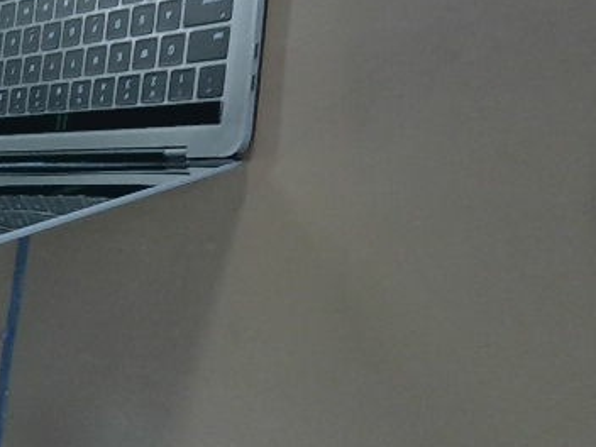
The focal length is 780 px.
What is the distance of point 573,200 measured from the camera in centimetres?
27.0

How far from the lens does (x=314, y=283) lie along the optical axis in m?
0.325

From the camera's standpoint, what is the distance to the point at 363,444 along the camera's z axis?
305 millimetres

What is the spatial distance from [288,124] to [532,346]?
0.136m

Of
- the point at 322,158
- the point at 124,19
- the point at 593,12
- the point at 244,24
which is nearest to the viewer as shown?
the point at 593,12

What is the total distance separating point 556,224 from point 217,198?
0.498 ft

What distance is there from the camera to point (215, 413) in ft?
1.139

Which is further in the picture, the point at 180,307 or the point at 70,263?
the point at 70,263

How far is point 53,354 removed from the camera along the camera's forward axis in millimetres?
414

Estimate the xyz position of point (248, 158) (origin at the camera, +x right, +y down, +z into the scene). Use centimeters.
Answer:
(-2.3, -2.9, 35.2)

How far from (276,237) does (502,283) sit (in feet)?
0.325

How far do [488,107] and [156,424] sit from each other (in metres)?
0.206

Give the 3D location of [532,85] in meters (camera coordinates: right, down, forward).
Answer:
(0.083, -0.049, 0.282)

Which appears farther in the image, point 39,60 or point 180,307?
point 39,60

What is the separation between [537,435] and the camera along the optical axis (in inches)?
10.62

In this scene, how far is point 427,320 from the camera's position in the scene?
0.969 ft

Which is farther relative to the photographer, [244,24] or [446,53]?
[244,24]

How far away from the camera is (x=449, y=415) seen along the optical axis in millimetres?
287

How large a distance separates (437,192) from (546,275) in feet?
0.162

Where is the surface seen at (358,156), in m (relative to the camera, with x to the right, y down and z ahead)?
(0.024, -0.027, 0.320)

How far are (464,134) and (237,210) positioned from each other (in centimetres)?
10.9

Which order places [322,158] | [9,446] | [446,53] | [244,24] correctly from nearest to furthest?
[446,53]
[322,158]
[244,24]
[9,446]

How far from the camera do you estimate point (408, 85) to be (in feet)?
1.016
